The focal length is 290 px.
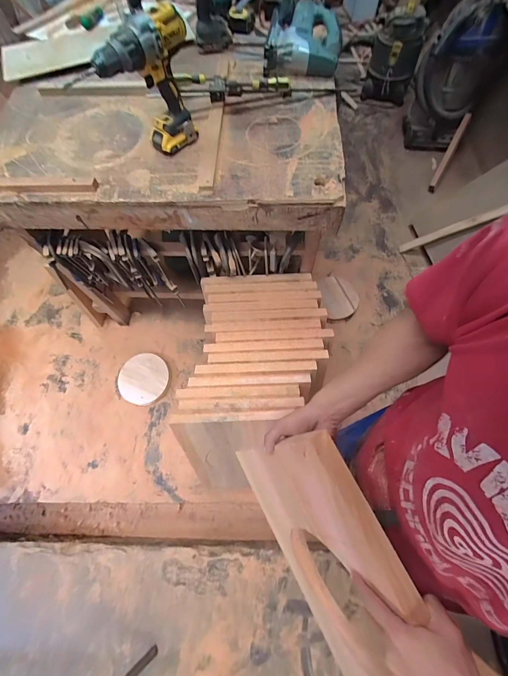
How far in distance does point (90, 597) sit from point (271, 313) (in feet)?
4.177

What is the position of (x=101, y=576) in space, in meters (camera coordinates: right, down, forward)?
(-0.591, 0.921, 1.148)

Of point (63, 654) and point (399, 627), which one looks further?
point (63, 654)

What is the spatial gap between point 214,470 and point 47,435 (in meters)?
0.849

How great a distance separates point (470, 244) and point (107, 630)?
1.580 m

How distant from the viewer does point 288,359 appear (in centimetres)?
90.3

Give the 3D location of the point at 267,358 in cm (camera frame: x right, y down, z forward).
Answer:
(4.1, 6.3, 90.7)

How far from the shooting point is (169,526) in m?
1.314

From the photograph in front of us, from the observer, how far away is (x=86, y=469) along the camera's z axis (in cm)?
129.1

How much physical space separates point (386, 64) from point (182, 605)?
10.763 feet

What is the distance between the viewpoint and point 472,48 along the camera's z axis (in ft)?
4.817

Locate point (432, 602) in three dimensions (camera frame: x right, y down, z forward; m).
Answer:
(0.219, 0.323, 0.360)

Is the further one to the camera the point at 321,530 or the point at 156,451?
the point at 156,451

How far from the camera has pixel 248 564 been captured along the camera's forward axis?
114.2cm

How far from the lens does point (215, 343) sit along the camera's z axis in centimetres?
93.4

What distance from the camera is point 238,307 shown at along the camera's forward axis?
37.40 inches

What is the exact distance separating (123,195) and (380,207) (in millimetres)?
1544

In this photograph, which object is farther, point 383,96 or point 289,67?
point 383,96

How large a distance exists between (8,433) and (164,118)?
148.0 cm

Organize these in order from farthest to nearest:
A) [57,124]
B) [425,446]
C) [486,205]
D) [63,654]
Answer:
[486,205], [63,654], [57,124], [425,446]

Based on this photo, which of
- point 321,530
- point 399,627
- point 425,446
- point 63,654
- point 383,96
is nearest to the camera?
point 425,446

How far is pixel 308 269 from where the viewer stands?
968mm

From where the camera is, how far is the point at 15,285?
1717mm
